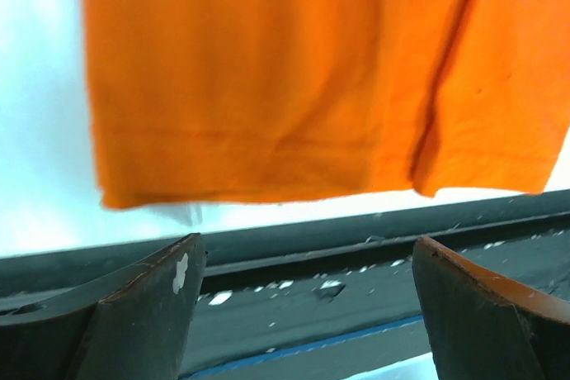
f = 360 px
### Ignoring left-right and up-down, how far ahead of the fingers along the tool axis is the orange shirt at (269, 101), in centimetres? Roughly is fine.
roughly 3 cm

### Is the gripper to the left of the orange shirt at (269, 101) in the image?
no

